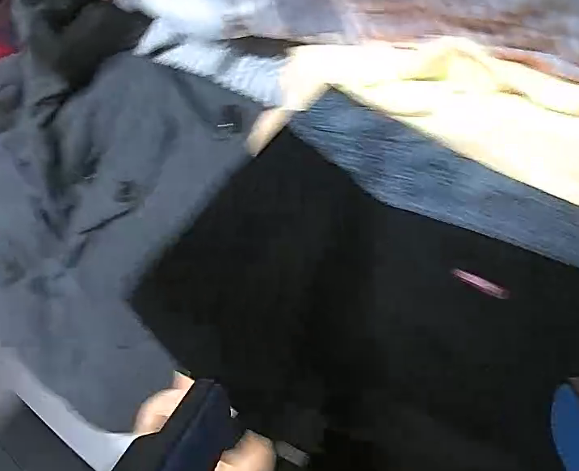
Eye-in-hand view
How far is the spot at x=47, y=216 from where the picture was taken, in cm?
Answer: That's 61.3 cm.
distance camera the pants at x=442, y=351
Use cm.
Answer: It's about 24.4 cm away.
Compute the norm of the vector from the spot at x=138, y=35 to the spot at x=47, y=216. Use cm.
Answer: Around 26.0 cm, point to point.
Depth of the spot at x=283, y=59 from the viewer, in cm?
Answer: That's 40.2 cm.
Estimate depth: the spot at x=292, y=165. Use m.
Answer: Approximately 0.299 m.
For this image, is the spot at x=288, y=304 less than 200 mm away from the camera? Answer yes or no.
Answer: No.
